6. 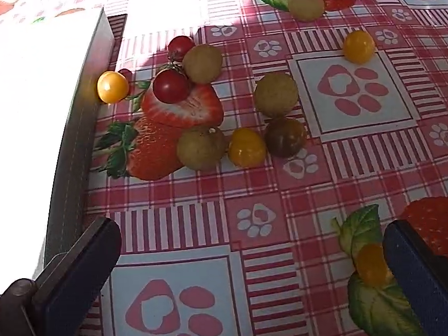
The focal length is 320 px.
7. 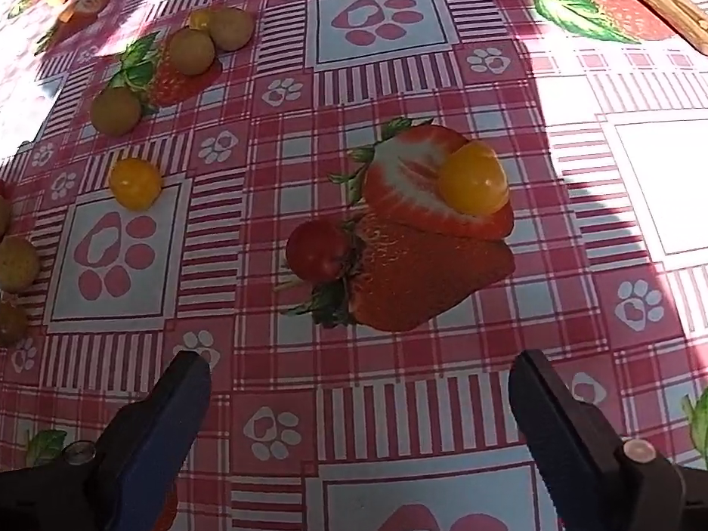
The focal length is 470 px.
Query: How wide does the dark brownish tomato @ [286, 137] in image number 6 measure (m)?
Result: The dark brownish tomato @ [286, 137] in image number 6: about 0.022 m.
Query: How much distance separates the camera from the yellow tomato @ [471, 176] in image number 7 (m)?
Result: 0.147 m, roughly.
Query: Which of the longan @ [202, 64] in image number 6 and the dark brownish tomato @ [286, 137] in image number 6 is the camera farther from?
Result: My answer is the longan.
